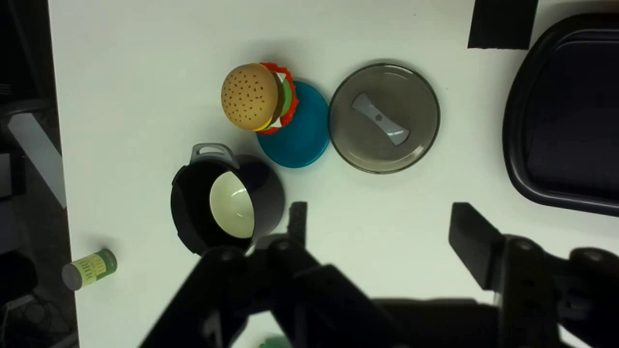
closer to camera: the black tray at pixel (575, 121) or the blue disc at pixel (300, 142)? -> black tray
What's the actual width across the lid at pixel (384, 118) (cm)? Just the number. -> 11.5
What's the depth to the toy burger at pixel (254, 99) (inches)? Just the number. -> 14.3
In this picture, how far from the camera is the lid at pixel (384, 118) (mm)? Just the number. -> 375
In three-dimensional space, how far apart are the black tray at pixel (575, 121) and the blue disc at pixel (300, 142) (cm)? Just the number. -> 26.6
